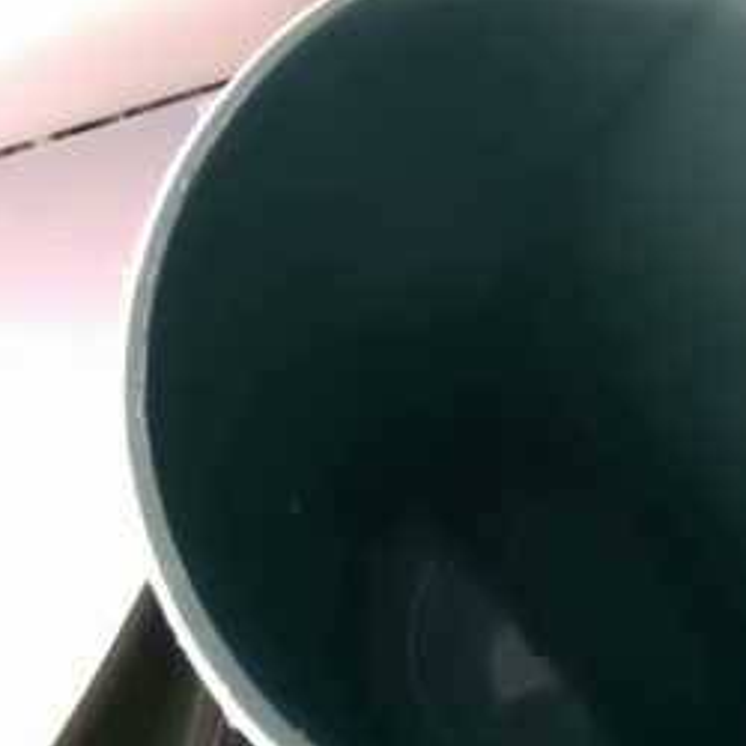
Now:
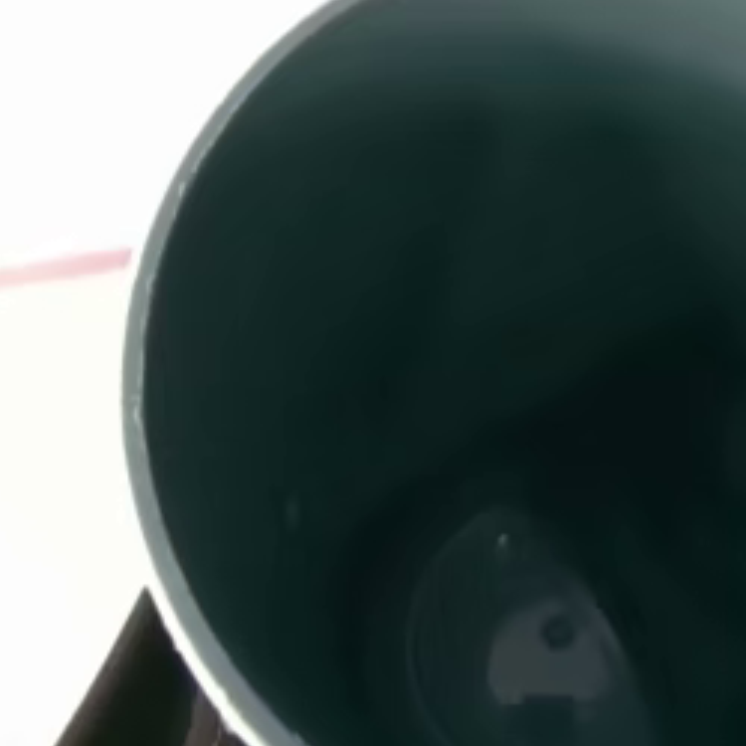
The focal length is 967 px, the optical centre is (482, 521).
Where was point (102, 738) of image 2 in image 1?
on the gripper
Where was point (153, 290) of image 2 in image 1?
on the gripper
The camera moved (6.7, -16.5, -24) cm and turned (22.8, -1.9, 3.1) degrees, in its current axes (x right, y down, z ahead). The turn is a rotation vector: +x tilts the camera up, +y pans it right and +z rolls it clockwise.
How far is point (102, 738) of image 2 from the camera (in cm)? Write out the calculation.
Same point in image 1: it moves with the camera, so can't triangulate
Depth ≈ 8.7 cm
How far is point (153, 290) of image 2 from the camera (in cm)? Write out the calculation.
Same point in image 1: it moves with the camera, so can't triangulate
Depth ≈ 6.8 cm
